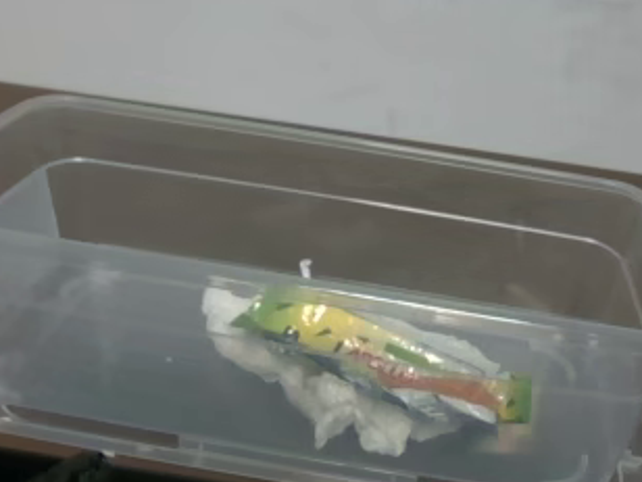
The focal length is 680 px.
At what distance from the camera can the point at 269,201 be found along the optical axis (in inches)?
15.02

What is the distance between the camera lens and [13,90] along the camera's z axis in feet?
2.170

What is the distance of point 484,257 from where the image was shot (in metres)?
0.370

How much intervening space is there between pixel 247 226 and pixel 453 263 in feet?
0.391

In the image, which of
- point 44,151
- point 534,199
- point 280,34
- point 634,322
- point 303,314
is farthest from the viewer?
point 280,34

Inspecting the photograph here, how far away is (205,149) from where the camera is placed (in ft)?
1.217

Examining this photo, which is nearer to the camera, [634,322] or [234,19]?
[634,322]

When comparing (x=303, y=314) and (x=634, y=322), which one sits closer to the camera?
(x=303, y=314)

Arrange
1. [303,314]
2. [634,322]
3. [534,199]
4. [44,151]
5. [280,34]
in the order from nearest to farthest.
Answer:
[303,314] → [634,322] → [534,199] → [44,151] → [280,34]

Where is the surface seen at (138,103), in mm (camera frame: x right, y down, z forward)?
(-167, -128, 657)

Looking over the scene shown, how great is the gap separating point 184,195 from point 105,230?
0.174 ft

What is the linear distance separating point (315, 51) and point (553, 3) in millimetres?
205

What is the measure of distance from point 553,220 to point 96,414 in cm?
24.0

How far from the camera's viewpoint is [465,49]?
0.567 meters

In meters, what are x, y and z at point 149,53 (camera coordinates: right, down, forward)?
(-0.152, -0.169, 0.632)

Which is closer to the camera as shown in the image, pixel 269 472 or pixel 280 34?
pixel 269 472

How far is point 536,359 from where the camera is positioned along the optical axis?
245 millimetres

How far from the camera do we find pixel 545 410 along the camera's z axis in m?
0.263

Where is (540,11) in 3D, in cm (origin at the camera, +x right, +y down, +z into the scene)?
(18.1, -18.9, 54.0)

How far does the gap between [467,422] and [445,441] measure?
1.4cm

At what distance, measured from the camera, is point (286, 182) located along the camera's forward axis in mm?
373

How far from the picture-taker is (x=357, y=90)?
0.608 m

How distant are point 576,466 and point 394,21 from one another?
408 mm
